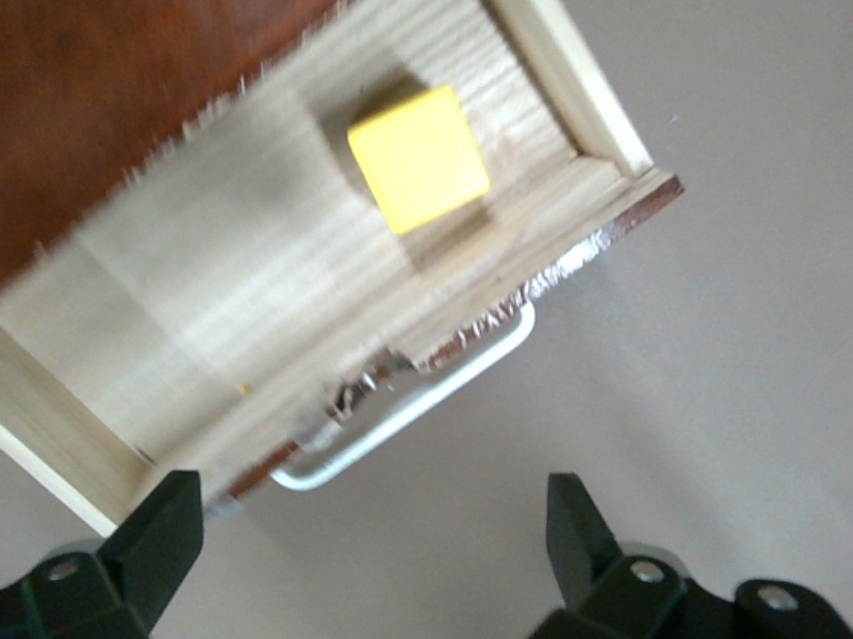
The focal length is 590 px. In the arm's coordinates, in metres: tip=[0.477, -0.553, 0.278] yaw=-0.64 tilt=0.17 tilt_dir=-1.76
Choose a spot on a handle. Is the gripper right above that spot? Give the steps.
Handle: pixel (310, 472)
Spot straight below the gripper: (370, 349)
Error right in the picture ≈ -0.038 m
Error up in the picture ≈ -0.087 m
Picture right, in the arm's axes = (cos(yaw), sin(yaw)) = (cos(-0.64), sin(-0.64)) = (0.802, -0.597)
Picture up, in the arm's axes = (-sin(yaw), cos(yaw)) = (0.597, 0.802)
Move = error right · picture right + error up · picture up = -0.038 · (0.802, -0.597) + (-0.087) · (0.597, 0.802) = (-0.082, -0.047) m
Goal = tip + move = (0.477, -0.553) + (-0.082, -0.047) = (0.395, -0.600) m
Length of the move = √((-0.082)² + (-0.047)²) = 0.095 m
Lined up (within 0.02 m)? 0.095 ≥ 0.02, so no
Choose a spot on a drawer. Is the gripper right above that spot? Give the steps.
Drawer: pixel (196, 328)
Spot straight below the gripper: (370, 349)
Error right in the picture ≈ -0.093 m
Error up in the picture ≈ 0.003 m
Picture right, in the arm's axes = (cos(yaw), sin(yaw)) = (cos(-0.64), sin(-0.64)) = (0.802, -0.597)
Picture up, in the arm's axes = (-sin(yaw), cos(yaw)) = (0.597, 0.802)
Move = error right · picture right + error up · picture up = -0.093 · (0.802, -0.597) + 0.003 · (0.597, 0.802) = (-0.073, 0.058) m
Goal = tip + move = (0.477, -0.553) + (-0.073, 0.058) = (0.404, -0.495) m
Length of the move = √((-0.073)² + 0.058²) = 0.093 m
Lined up (within 0.02 m)? 0.093 ≥ 0.02, so no
